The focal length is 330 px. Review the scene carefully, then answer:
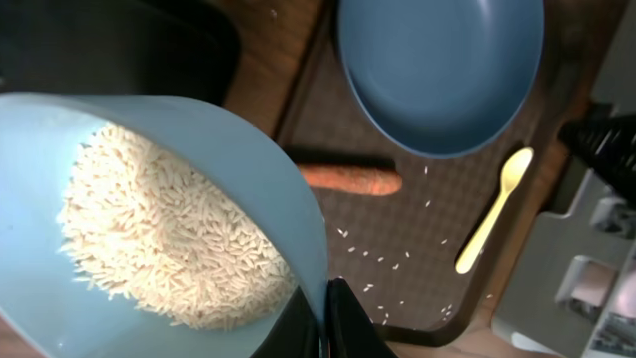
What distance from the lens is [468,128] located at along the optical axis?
1.000 ft

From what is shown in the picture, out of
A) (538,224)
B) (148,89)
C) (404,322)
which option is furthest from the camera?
(538,224)

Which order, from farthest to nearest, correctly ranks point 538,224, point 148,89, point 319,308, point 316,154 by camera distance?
point 538,224
point 316,154
point 148,89
point 319,308

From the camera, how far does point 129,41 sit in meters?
0.23

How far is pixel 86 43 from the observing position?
219 millimetres

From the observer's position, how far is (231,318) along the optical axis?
13.0 cm

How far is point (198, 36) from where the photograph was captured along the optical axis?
9.50 inches

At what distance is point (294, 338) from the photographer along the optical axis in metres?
0.06

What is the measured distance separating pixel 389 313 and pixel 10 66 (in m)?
0.38

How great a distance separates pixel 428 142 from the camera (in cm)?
29.1

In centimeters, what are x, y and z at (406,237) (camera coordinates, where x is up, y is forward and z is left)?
(-6.2, 34.3, -9.3)

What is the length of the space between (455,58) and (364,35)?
10.3 centimetres

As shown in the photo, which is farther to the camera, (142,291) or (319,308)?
(142,291)

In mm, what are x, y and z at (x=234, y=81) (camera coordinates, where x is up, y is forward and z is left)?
(77, 258, 66)

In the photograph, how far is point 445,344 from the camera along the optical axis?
1.239 feet

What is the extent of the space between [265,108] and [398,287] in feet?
0.77

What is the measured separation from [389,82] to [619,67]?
31.2 centimetres

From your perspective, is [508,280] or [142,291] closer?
[142,291]

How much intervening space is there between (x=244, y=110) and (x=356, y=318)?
22.6cm

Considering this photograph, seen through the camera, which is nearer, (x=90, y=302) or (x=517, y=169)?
(x=90, y=302)

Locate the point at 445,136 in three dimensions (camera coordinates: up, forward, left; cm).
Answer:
(4.0, 30.3, -11.9)

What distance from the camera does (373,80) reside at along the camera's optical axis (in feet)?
0.97

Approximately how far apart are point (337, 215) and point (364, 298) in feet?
0.33
